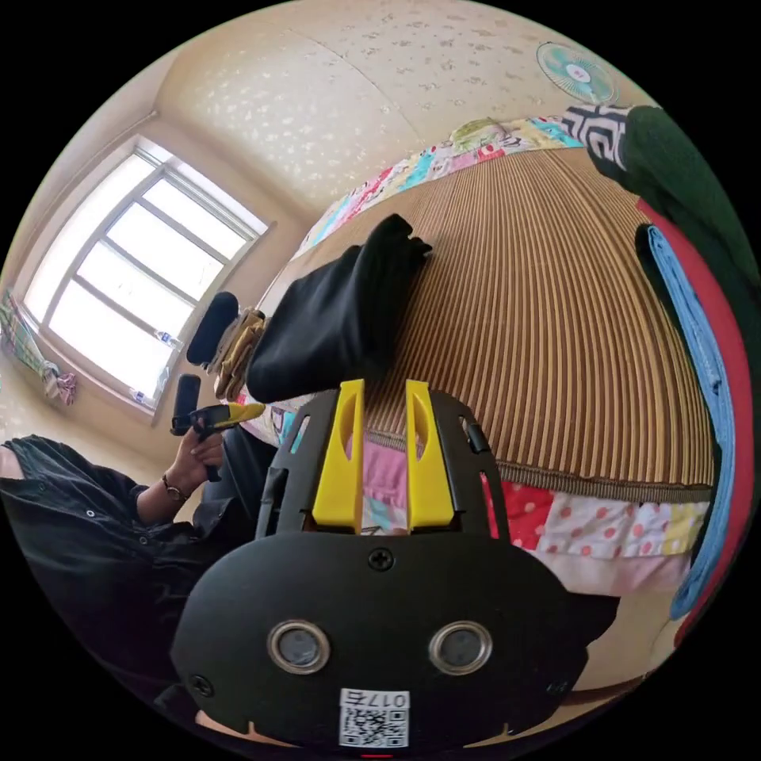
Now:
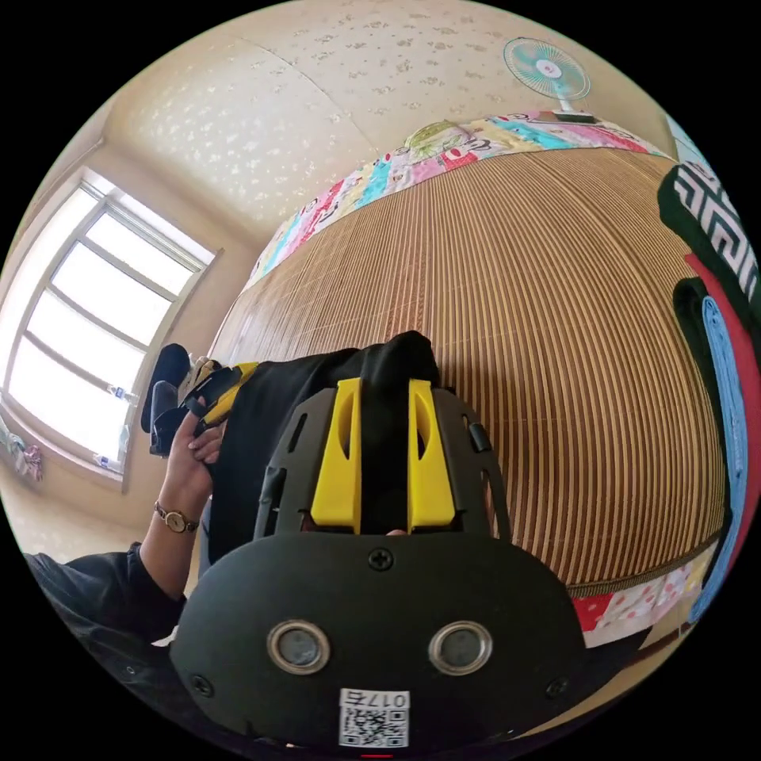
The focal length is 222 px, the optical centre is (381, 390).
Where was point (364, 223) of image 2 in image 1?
[400, 205]
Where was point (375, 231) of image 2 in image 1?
[412, 214]
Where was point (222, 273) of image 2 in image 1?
[273, 244]
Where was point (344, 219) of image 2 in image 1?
[386, 202]
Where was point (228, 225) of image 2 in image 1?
[283, 200]
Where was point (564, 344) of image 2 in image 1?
[520, 282]
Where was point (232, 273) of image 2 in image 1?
[283, 245]
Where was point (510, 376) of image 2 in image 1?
[471, 303]
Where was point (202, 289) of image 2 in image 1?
[253, 256]
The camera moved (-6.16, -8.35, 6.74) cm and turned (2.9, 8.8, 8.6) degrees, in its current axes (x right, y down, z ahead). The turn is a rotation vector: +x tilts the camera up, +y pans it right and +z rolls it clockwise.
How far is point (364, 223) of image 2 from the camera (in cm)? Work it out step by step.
Same point in image 1: (400, 205)
Lens distortion: too large to triangulate
Estimated depth ≈ 47.2 cm
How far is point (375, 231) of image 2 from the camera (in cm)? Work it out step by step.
Same point in image 1: (412, 214)
Lens distortion: too large to triangulate
Estimated depth ≈ 42.1 cm
